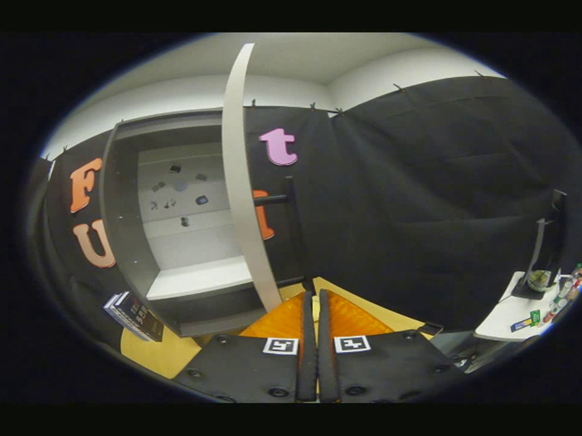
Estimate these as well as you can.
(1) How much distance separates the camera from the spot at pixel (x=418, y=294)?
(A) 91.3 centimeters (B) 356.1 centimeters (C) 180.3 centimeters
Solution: (A) 91.3 centimeters
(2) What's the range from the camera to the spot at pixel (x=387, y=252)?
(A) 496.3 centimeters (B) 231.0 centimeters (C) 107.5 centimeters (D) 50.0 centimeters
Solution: (C) 107.5 centimeters
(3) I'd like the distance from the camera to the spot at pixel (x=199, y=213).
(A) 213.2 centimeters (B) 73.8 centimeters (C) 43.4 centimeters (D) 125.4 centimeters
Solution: (B) 73.8 centimeters
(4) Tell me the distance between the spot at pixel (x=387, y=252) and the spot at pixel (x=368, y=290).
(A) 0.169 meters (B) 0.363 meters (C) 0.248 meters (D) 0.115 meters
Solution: (B) 0.363 meters
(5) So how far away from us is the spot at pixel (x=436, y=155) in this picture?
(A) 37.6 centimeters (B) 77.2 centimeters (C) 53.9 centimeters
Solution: (B) 77.2 centimeters
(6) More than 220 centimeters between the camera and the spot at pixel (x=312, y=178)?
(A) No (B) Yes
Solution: (A) No
